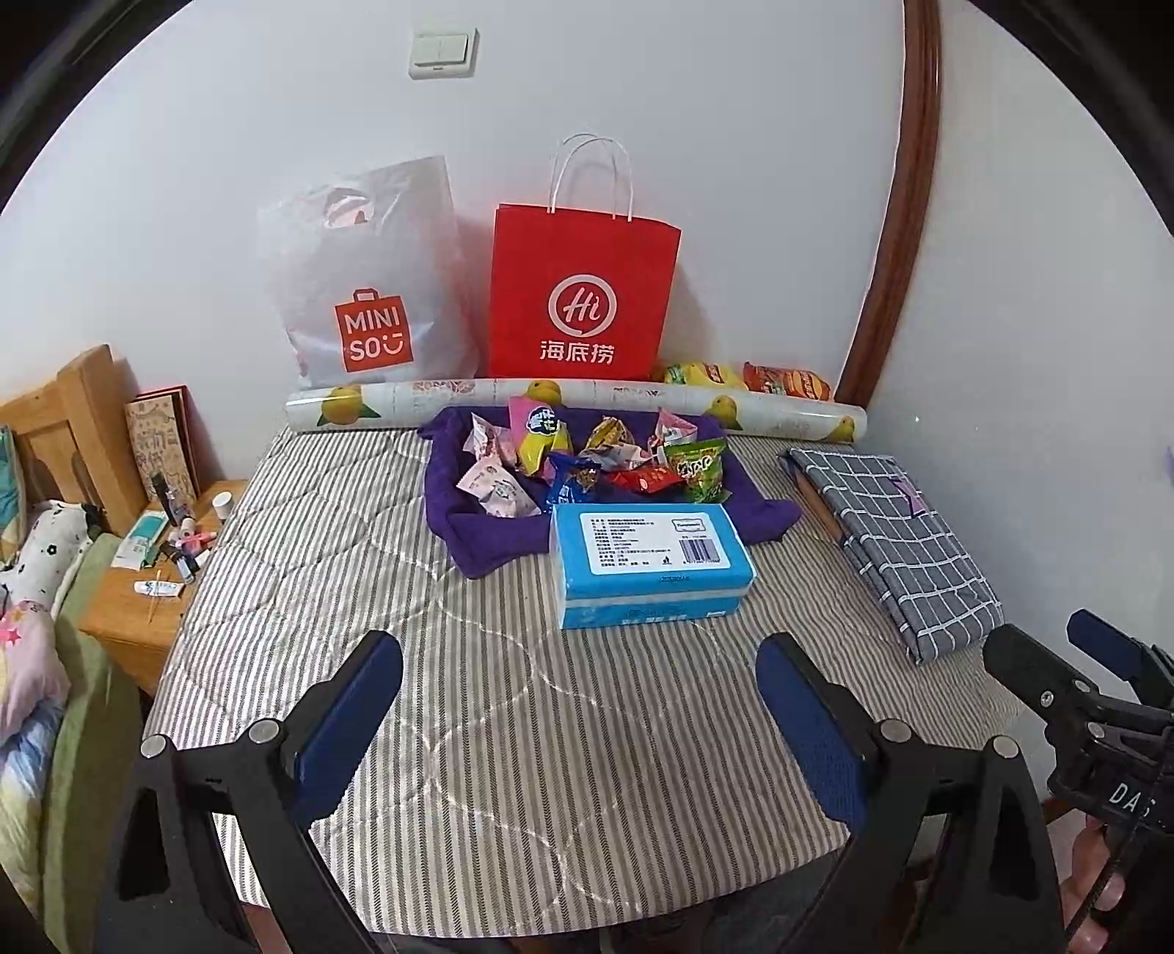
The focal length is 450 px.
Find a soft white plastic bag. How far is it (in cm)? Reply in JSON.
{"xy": [365, 266], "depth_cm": 40.4}
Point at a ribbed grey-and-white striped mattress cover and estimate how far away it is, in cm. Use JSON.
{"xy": [544, 780], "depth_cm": 25.2}
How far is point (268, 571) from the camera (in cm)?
34.0
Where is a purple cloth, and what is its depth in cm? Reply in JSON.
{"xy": [483, 541], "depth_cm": 37.3}
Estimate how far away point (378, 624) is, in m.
0.323
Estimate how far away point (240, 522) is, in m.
0.376
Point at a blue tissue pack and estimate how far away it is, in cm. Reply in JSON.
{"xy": [625, 561], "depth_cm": 33.0}
